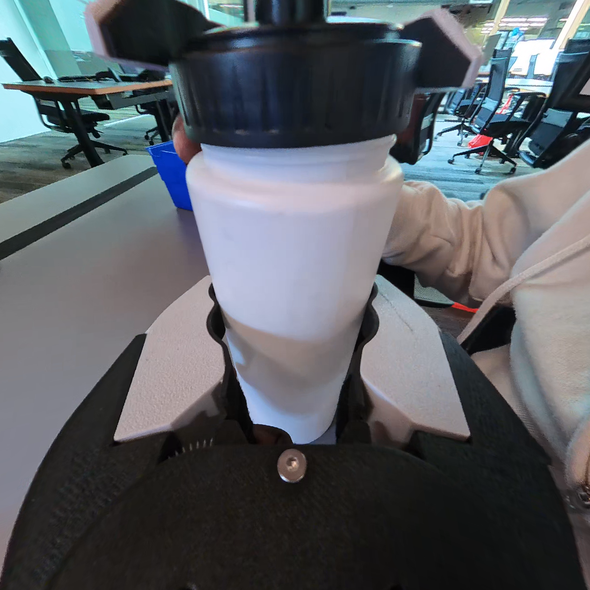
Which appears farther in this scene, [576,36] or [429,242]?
[576,36]

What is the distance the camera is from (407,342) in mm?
84

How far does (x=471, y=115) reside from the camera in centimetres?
316.7

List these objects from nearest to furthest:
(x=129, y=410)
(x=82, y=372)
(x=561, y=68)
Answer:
(x=129, y=410), (x=82, y=372), (x=561, y=68)

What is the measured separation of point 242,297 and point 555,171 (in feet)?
1.020

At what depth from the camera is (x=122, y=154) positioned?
3.142 m

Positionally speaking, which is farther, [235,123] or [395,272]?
[395,272]

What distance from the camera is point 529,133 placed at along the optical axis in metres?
2.043

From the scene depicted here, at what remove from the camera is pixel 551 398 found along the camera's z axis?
6.15 inches

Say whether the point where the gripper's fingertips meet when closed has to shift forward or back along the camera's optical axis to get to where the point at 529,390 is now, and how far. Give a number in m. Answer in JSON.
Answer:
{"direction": "forward", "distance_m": 0.039}

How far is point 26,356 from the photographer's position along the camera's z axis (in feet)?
0.776

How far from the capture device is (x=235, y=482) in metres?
0.047

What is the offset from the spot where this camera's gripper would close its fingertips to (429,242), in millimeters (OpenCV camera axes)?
(149, -48, 129)

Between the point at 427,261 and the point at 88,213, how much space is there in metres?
0.574

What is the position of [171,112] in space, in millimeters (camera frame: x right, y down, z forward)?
(-1401, -2073, 2804)

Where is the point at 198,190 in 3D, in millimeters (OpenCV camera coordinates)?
(-26, -28, 67)

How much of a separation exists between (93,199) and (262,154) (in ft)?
2.045

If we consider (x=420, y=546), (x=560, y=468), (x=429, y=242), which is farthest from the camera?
(x=429, y=242)

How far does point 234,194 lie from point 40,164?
4.213m

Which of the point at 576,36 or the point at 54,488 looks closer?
the point at 54,488

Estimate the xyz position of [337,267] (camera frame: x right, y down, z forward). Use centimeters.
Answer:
(1.3, -0.8, 7.4)

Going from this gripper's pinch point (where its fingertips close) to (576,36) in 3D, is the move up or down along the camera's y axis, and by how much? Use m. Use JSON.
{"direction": "up", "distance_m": 4.165}

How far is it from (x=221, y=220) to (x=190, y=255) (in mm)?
327

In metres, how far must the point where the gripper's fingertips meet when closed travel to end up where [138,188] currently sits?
0.578

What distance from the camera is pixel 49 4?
3.355 meters

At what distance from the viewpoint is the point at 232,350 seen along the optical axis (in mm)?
118

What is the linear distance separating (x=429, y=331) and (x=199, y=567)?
85 mm
